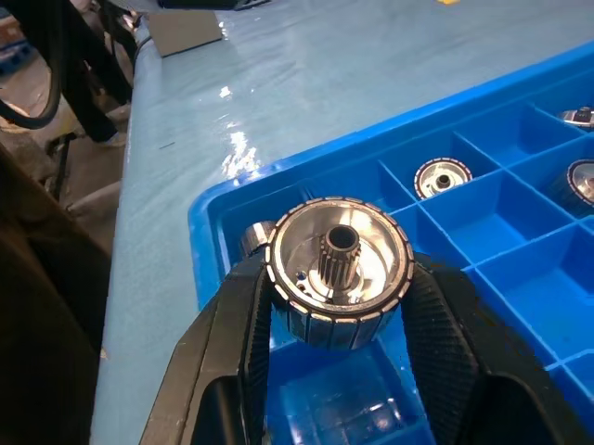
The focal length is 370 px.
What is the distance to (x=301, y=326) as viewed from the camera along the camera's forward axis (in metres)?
0.085

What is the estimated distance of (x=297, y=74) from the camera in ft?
1.534

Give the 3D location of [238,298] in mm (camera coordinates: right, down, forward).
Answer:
(-11, 16, 76)

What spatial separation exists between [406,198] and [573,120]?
12.5cm

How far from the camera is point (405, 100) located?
0.372 meters

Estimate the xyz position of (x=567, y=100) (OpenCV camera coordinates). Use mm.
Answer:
(190, -84, 246)

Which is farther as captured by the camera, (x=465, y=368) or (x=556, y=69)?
(x=556, y=69)

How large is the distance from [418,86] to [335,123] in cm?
10.3

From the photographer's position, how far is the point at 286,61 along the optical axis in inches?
19.82

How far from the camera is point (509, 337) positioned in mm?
64

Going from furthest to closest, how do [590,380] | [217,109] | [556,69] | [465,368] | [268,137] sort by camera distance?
[217,109] > [268,137] > [556,69] > [590,380] > [465,368]

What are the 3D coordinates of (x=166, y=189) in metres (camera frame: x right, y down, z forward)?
(-0.118, -0.032, 0.350)

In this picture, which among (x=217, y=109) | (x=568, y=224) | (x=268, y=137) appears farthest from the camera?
(x=217, y=109)

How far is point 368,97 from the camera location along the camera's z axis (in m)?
0.389

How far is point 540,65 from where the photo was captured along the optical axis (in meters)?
0.230

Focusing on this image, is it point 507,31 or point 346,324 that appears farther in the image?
point 507,31

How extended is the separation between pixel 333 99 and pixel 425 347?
0.362 m

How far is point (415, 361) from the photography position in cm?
8.3

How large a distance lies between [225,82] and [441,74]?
279 mm

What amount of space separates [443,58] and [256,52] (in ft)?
0.896

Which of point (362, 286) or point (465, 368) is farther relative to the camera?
point (362, 286)

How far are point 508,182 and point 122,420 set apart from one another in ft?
0.847

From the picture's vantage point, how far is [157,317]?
9.63 inches
